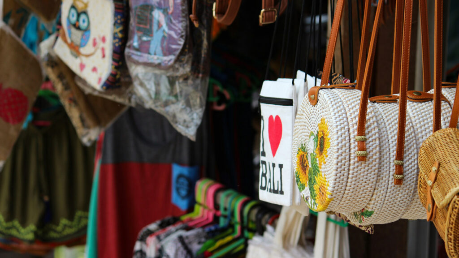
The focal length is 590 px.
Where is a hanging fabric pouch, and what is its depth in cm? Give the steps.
Position in the image: (276, 142)
Opposite edges: (274, 203), (278, 81)
Apparent size = sqrt((278 - 274)^2 + (203 - 81)^2) = 122 px
Real size ≈ 18.8 cm
Depth = focal length * real size / apparent size = 590 * 18.8 / 122 = 90.9 cm
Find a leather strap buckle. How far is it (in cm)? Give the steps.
Position in the image: (429, 191)
Opposite edges: (429, 221), (435, 161)
Apparent size = sqrt((435 - 429)^2 + (221 - 161)^2) = 60 px
Real size ≈ 6.9 cm
Depth = focal length * real size / apparent size = 590 * 6.9 / 60 = 67.8 cm
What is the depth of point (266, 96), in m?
0.911
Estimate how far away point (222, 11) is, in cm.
106.3
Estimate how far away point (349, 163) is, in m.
0.733
